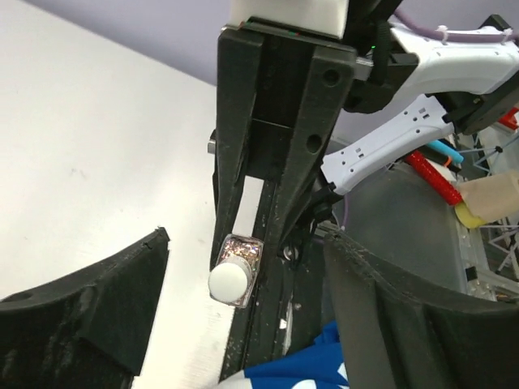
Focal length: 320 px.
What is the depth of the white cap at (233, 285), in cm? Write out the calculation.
Physical size ~ 1.6 cm
Endpoints: (219, 264), (241, 298)
Size in pixels = sqrt((241 - 219)**2 + (298 - 264)**2) = 40 px
Distance = focal length * physical size / size in pixels = 320 * 1.6 / 40 = 12.8 cm
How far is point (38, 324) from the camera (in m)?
0.060
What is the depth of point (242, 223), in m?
0.606
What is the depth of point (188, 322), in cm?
48.4
